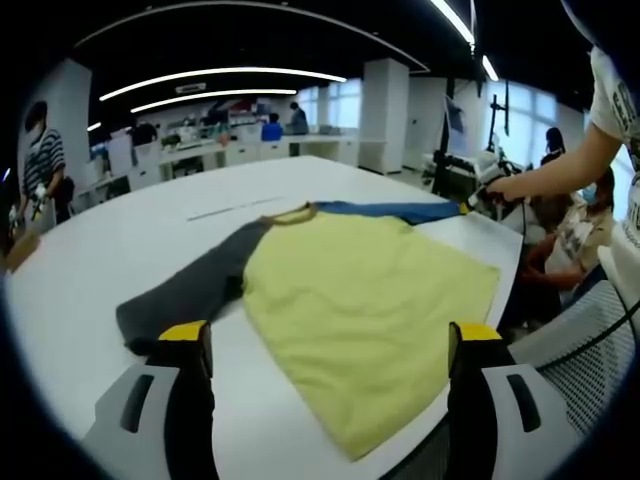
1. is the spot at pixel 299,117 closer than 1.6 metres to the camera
No.
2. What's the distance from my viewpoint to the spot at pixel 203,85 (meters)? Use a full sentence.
The photo places the spot at pixel 203,85 at a depth of 3.57 metres.
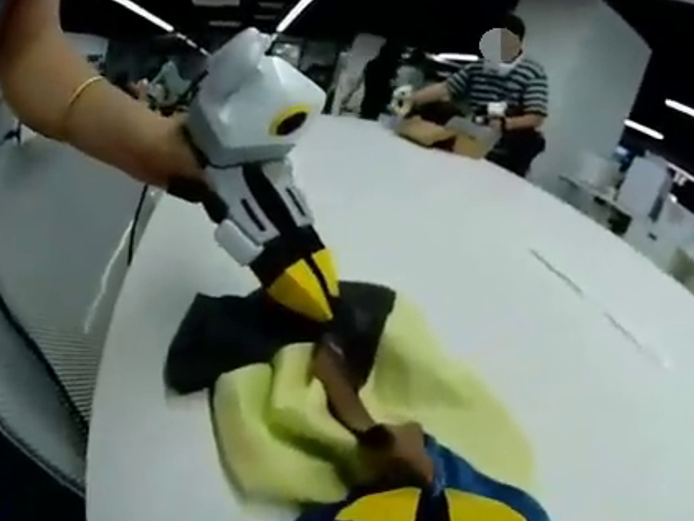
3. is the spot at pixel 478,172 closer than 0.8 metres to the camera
No.
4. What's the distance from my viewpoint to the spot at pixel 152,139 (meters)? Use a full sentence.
The photo places the spot at pixel 152,139 at a depth of 0.22 metres.
